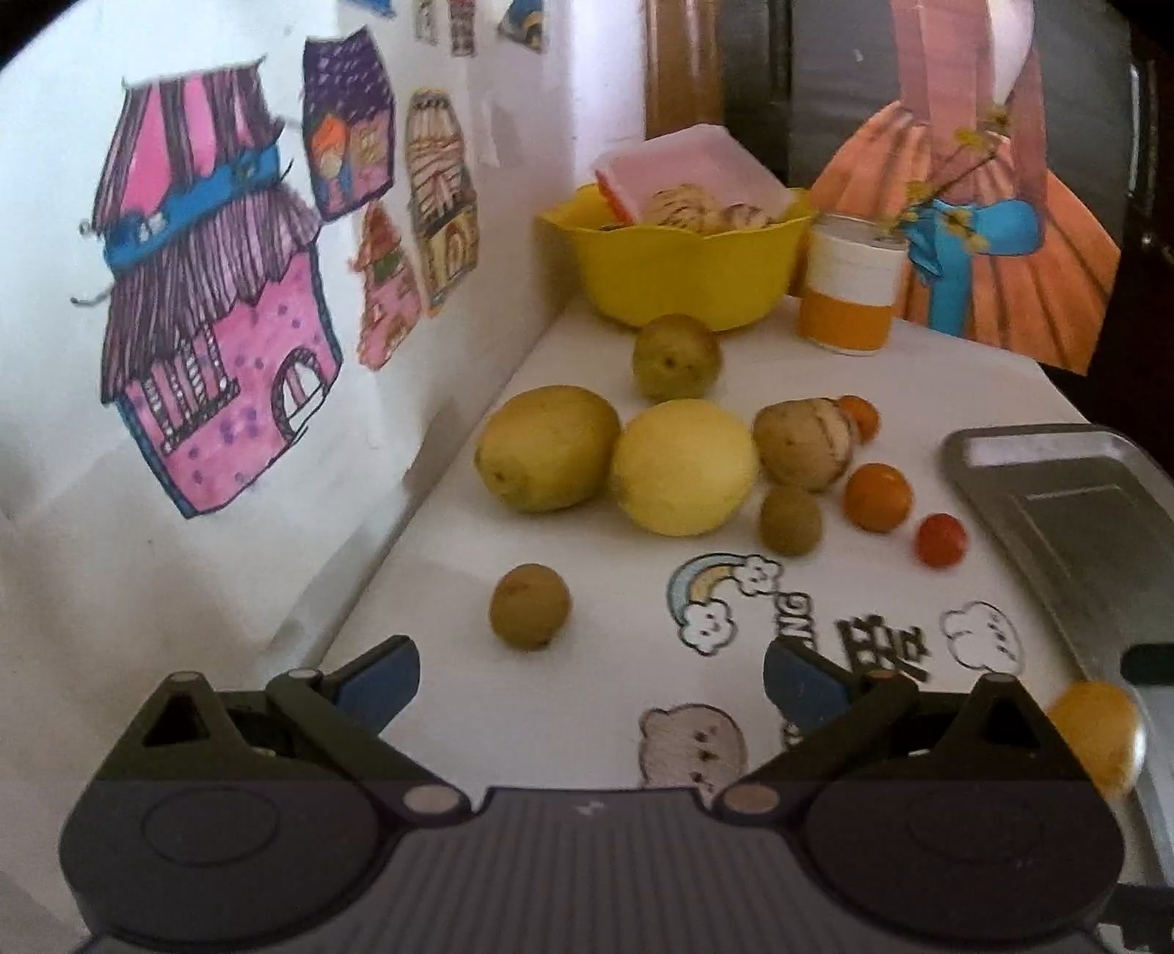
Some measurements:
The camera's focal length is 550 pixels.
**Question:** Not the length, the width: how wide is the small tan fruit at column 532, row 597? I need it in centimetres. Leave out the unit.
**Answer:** 2.5

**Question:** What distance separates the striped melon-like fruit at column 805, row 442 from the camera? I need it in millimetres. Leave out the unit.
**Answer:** 225

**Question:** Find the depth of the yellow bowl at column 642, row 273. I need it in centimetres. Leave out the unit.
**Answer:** 34.5

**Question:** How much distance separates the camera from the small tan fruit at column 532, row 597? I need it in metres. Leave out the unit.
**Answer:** 0.175

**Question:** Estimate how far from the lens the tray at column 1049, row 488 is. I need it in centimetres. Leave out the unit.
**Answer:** 24.3

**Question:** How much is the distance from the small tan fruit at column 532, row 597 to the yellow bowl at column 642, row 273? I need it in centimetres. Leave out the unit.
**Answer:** 25.9

